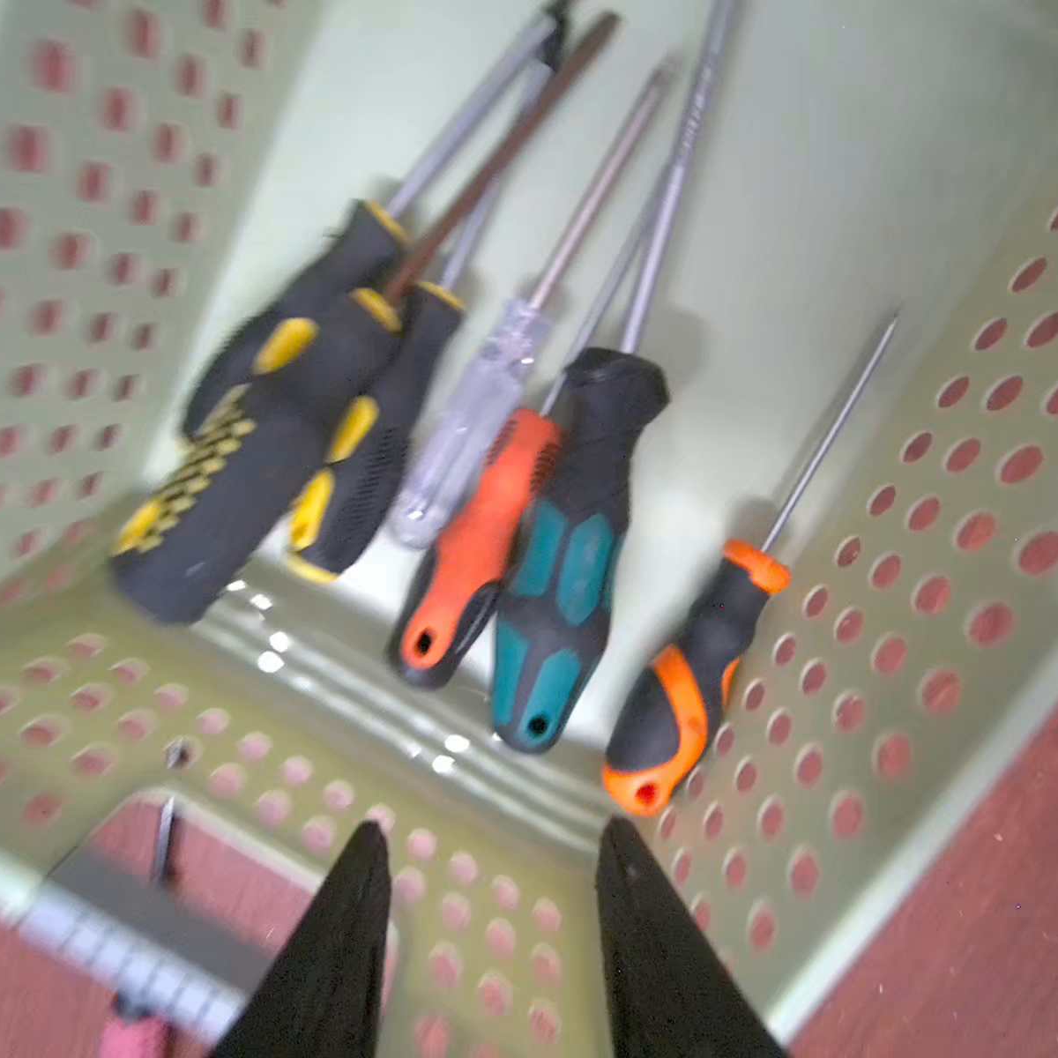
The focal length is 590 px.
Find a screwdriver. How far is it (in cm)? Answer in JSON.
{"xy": [554, 607], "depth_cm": 16.0}
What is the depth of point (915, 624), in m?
0.122
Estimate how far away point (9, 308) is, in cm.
13.4
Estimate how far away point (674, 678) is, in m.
0.171
